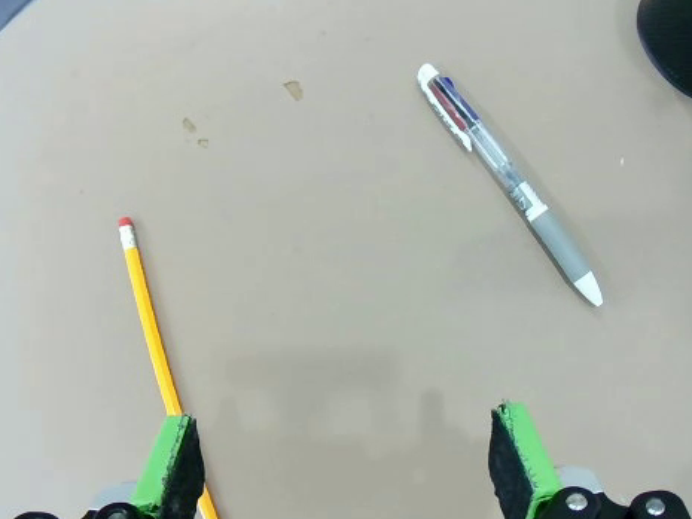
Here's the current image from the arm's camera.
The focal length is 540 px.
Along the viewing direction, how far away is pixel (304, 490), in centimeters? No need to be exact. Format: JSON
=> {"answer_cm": 24}
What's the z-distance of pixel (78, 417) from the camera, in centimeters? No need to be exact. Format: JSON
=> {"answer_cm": 26}
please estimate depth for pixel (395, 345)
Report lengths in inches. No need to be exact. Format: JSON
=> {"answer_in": 10}
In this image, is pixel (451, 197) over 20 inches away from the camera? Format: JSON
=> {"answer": false}
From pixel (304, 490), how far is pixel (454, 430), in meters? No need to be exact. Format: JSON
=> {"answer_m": 0.08}
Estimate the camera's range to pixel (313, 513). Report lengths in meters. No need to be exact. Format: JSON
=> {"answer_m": 0.24}
